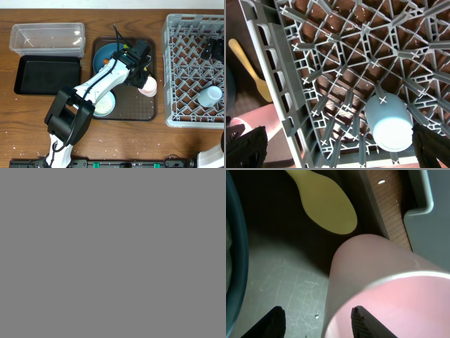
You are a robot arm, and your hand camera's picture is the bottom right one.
[INFO] lateral correction for the yellow spoon at pixel (323, 198): 6 mm right
[INFO] Wrist camera up/down from the tool axis toward the yellow spoon at pixel (323, 198): up
[INFO] fingertip distance (the pink cup at pixel (387, 296)): 69 mm
